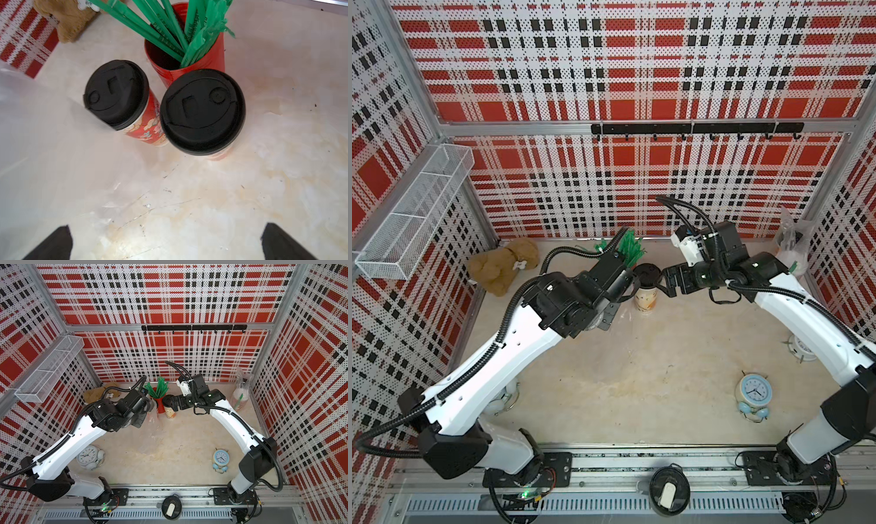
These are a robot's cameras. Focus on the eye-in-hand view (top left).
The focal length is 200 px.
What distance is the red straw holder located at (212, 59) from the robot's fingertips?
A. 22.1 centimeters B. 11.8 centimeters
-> A. 22.1 centimeters
